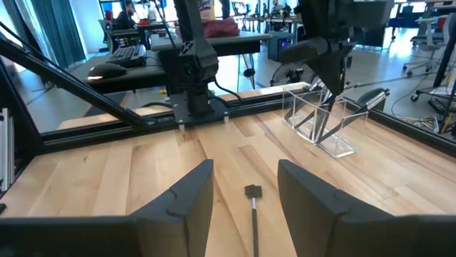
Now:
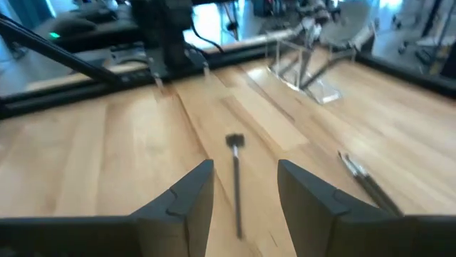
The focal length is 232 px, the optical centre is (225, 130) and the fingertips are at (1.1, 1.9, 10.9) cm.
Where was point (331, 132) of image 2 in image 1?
[344, 187]
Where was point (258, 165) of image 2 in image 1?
[276, 219]
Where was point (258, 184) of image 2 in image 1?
[276, 237]
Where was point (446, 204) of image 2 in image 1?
out of view
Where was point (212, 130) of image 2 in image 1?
[231, 179]
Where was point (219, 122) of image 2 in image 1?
[238, 171]
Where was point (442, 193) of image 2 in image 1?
out of view
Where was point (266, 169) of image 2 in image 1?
[283, 223]
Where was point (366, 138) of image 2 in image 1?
[377, 194]
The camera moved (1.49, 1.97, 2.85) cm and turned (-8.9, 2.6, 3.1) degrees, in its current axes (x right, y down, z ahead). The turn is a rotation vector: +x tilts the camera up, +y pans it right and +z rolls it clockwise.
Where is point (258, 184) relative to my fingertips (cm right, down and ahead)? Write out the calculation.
In image 1: (276, 237)
Lens distortion: small
With the camera's turn undone = (276, 237) rotated by (8.9, -2.6, -3.1) degrees = (267, 193)
Parallax in x = 267 - 258 = 9 px, too small to triangulate
Estimated depth ~ 26.2 cm
Right of the camera = (x - centre x) * depth / focal length = (258 - 225) * 26.2 / 232 = 3.7 cm
Down from the camera = (y - centre y) * depth / focal length = (184 - 130) * 26.2 / 232 = 6.1 cm
Offset = (right, down, depth) - fingertips = (3.7, 6.1, 26.2) - (1.1, 1.9, 10.9) = (2.6, 4.2, 15.3) cm
Would closing now pinch that exact spot? no
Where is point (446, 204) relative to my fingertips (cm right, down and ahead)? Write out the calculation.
In image 1: out of view, so can't triangulate
Estimated depth ~ 22.2 cm
Right of the camera ~ 21.4 cm
Down from the camera ~ 7.2 cm
Offset = (right, down, depth) - fingertips = (21.4, 7.2, 22.2) - (1.1, 1.9, 10.9) = (20.3, 5.3, 11.3) cm
Would closing now pinch that exact spot? no
